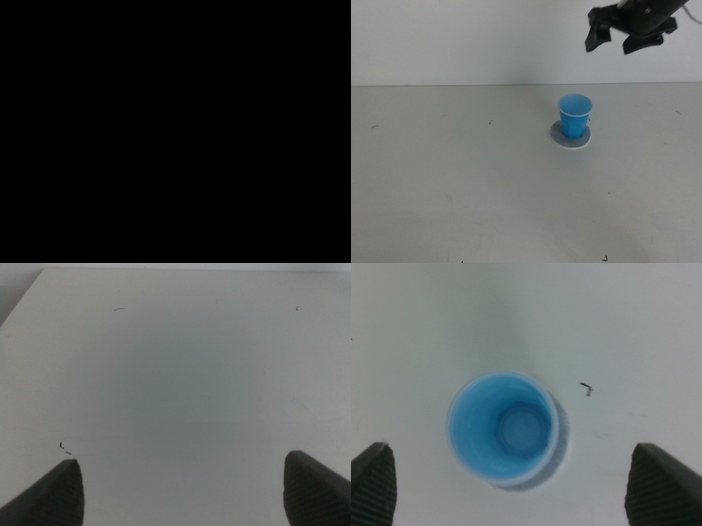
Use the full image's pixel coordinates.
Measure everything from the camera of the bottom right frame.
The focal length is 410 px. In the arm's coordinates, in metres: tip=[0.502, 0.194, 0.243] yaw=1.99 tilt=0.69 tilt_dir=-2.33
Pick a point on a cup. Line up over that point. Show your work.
Cup: at (503, 427)
Going straight down, the gripper lands at: (583, 477)
Gap right in the image ≈ -0.062 m
Gap up in the image ≈ 0.038 m
Image right, in the arm's axes = (cos(yaw), sin(yaw)) = (cos(1.99), sin(1.99)) = (-0.407, 0.913)
Image up, in the arm's axes = (-sin(yaw), cos(yaw)) = (-0.913, -0.407)
Move = gap right × image right + gap up × image up = -0.062 × (-0.407, 0.913) + 0.038 × (-0.913, -0.407) = (-0.009, -0.072) m
New position = tip + move = (0.502, 0.194) + (-0.009, -0.072) = (0.493, 0.122) m
Length of the move = √((-0.009)² + (-0.072)²) = 0.073 m
Lined up already (within 0.02 m)? 0.073 ≥ 0.02, so no
